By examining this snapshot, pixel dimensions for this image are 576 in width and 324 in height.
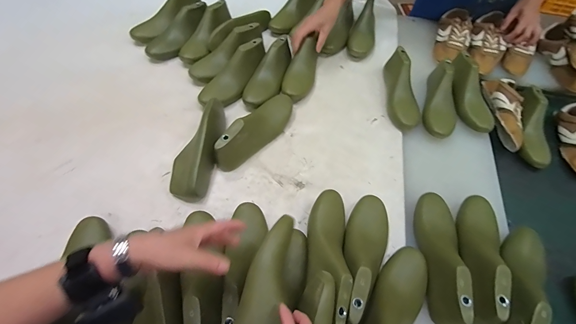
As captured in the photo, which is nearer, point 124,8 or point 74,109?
point 74,109

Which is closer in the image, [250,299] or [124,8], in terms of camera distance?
[250,299]

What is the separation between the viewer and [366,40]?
870 millimetres

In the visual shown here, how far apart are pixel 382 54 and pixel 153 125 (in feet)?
2.303

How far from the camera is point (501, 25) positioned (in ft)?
2.894

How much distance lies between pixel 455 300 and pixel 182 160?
57.6cm

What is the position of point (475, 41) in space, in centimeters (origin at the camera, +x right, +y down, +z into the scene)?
(58.8, -37.7, 88.6)

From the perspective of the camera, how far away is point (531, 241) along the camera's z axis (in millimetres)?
536

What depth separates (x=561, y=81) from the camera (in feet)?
2.769

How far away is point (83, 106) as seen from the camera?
72.2 centimetres

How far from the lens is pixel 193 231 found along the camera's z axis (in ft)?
1.182

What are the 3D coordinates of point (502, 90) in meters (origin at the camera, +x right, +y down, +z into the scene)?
(0.595, -0.199, 0.782)

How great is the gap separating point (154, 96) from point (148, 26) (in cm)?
26.5

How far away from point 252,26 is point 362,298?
0.740 metres

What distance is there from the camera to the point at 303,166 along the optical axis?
26.18 inches

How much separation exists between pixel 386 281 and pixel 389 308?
0.171 ft

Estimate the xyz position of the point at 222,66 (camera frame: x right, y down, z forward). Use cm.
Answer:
(-18.0, -26.5, 78.1)

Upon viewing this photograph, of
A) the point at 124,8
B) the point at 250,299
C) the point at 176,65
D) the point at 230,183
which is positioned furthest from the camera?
the point at 124,8

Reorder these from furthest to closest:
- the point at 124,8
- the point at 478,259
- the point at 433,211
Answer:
the point at 124,8 > the point at 433,211 > the point at 478,259

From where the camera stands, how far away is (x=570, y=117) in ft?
2.579

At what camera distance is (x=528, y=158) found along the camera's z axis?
715mm

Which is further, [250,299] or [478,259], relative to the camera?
[478,259]

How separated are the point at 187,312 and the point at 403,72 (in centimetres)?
70.0
